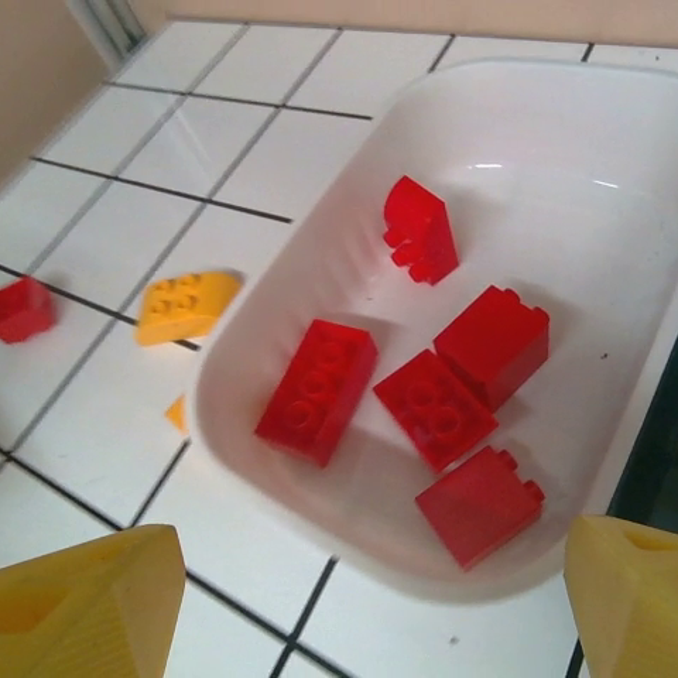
The gap between the jaw tips and the white container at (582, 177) is about 0.269 meters.
